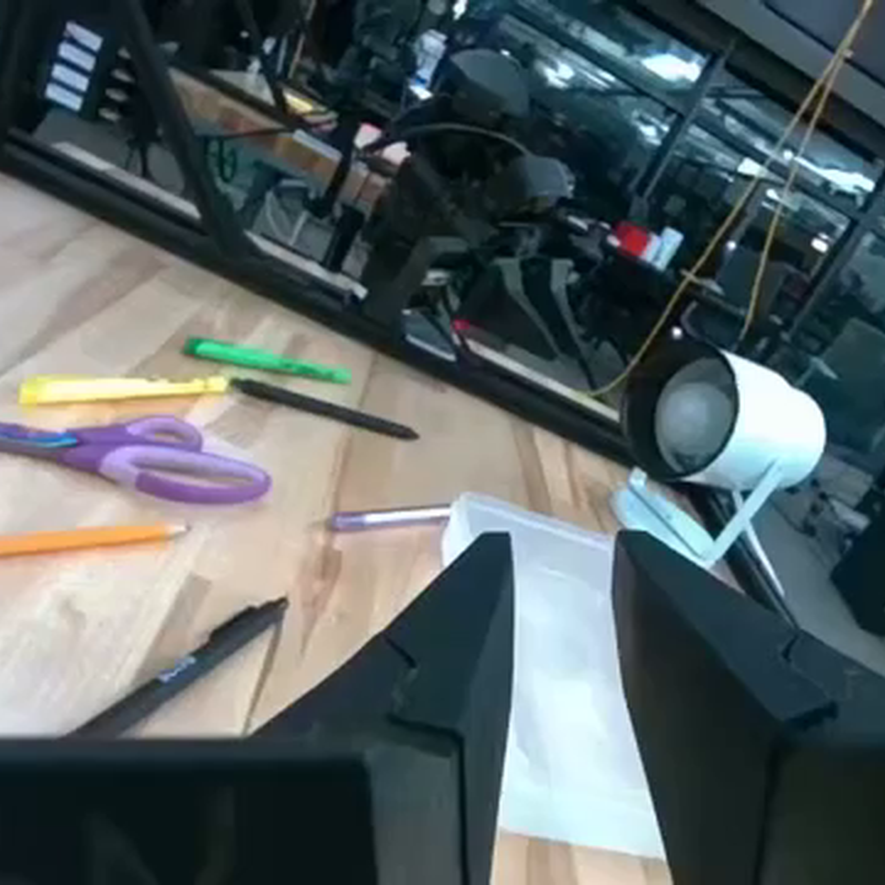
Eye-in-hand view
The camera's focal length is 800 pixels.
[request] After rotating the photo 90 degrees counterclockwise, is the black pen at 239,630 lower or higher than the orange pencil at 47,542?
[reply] Higher.
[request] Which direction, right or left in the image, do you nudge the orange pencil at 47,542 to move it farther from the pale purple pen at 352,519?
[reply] Left.
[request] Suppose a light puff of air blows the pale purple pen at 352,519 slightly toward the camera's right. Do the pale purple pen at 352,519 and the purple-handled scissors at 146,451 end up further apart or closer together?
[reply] Further apart.
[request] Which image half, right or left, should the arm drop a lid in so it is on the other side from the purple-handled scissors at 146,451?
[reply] Right.
